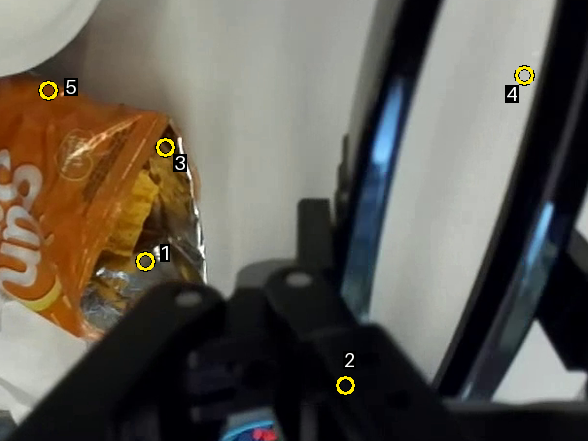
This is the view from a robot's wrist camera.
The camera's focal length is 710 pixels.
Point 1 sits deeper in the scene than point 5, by 2.0 inches.
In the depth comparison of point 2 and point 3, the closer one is point 2.
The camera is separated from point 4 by 11.3 inches.
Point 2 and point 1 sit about 10.5 inches from each other.
